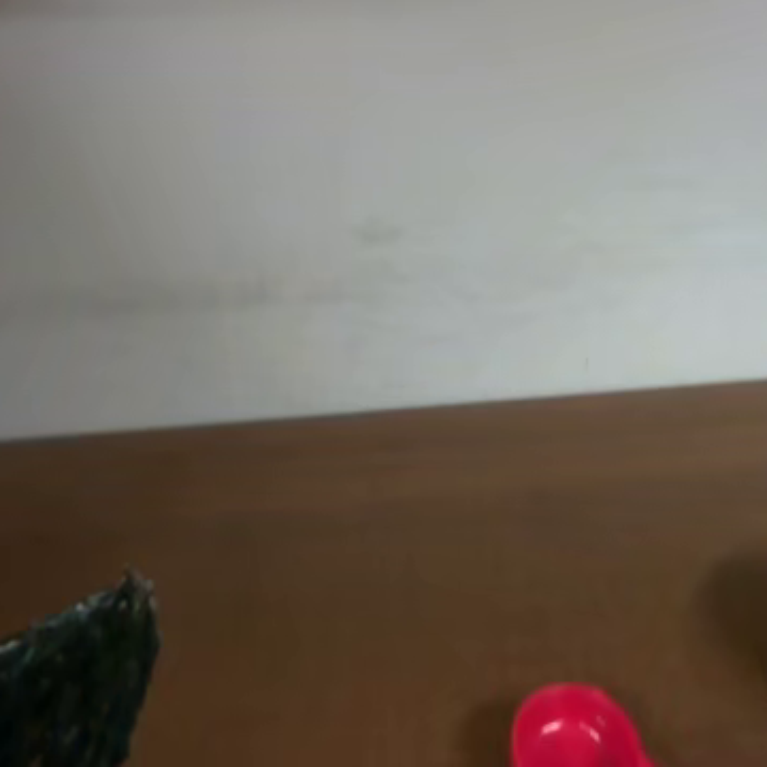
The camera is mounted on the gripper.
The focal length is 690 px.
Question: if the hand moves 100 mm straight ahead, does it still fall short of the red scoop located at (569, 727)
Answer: yep

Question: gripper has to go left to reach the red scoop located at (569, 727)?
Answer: nope

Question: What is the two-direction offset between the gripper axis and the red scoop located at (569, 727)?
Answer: 39 mm to the right / 224 mm down

